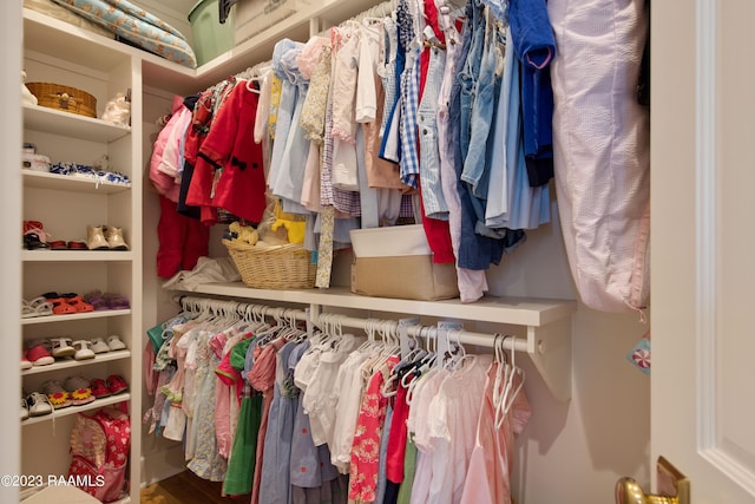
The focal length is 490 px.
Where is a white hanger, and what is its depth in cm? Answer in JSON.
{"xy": [506, 385], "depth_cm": 129.7}
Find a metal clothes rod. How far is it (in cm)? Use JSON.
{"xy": [348, 322], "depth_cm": 161.7}
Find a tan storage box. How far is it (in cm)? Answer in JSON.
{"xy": [399, 266], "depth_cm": 144.4}
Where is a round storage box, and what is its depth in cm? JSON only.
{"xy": [64, 98], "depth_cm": 188.0}
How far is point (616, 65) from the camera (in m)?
1.01
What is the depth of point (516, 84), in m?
1.21
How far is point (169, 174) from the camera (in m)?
2.10
